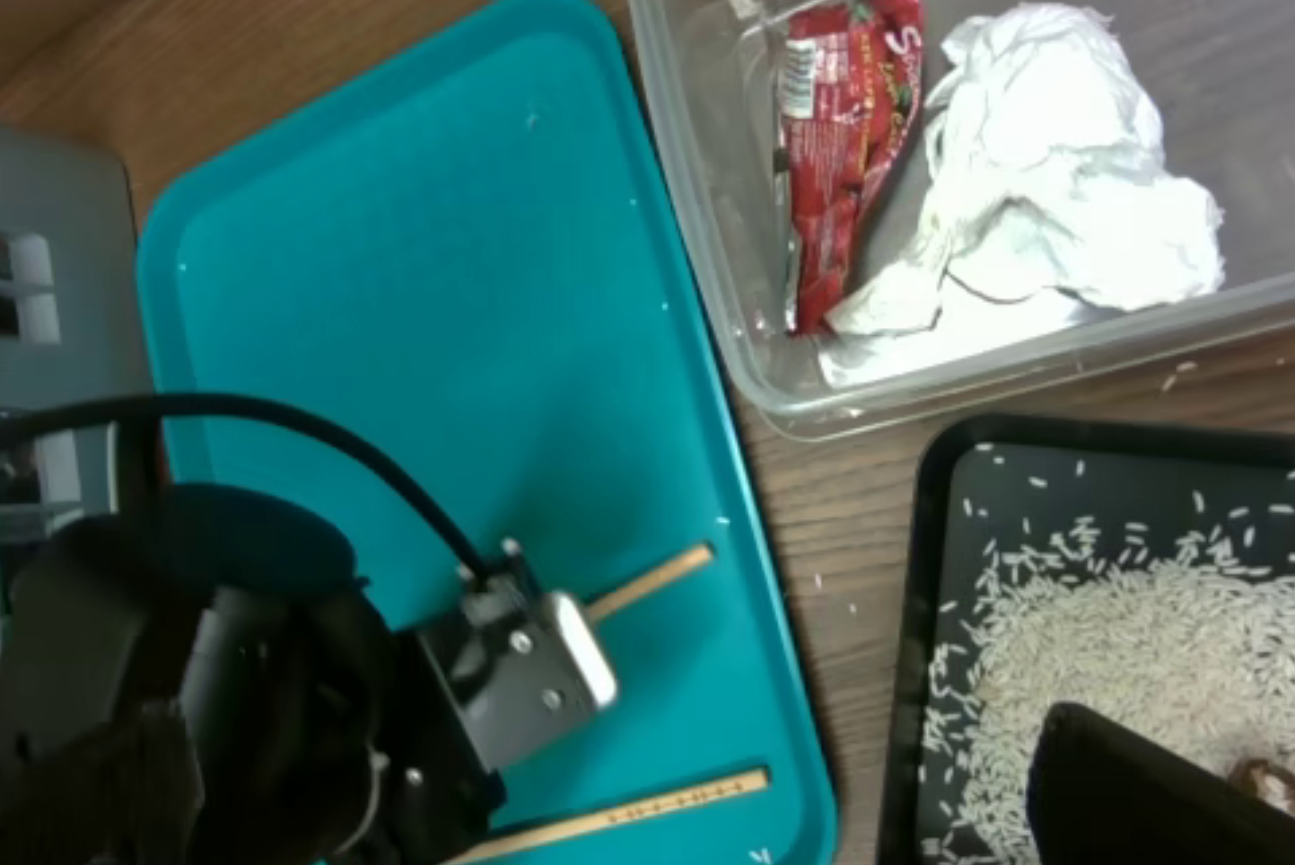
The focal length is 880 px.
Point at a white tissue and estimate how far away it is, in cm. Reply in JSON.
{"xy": [1056, 206], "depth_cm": 29.4}
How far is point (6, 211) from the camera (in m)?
0.447
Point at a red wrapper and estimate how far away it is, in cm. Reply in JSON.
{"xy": [852, 44], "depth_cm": 33.1}
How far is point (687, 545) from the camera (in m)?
0.370
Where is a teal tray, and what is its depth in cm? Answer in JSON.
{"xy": [415, 270], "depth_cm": 43.0}
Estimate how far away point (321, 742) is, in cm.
23.9
